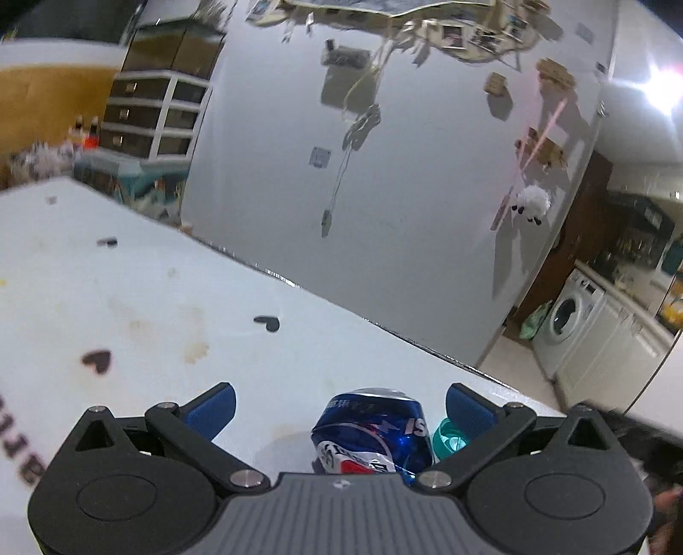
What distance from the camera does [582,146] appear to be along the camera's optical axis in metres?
0.566

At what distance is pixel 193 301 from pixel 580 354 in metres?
2.368

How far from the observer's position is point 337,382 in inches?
10.84

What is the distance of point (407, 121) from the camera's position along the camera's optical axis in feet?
2.299

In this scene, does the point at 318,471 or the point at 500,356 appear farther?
the point at 500,356

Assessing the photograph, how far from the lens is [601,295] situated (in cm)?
170.1

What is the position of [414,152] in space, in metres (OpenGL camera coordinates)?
(0.187, 0.408, -0.729)

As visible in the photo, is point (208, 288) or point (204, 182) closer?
point (208, 288)

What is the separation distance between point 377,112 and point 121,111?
80.7 centimetres

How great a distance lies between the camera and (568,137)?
570 mm

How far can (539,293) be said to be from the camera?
2.596 metres

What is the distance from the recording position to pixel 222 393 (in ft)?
0.413

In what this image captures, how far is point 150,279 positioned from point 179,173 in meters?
0.823

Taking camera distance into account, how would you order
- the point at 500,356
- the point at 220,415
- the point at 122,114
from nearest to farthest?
the point at 220,415
the point at 122,114
the point at 500,356

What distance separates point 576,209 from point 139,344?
10.491ft

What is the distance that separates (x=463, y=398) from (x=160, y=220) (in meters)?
1.120

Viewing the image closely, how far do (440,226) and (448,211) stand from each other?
0.046m

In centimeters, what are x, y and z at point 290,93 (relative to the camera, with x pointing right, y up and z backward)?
(-14.6, 62.9, -75.4)

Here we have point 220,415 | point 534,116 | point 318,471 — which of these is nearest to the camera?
point 220,415

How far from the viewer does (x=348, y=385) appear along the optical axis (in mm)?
277

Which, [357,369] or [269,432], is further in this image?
[357,369]

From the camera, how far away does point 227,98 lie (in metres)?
0.807

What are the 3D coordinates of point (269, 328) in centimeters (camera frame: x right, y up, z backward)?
(-7.0, -1.7, -30.9)
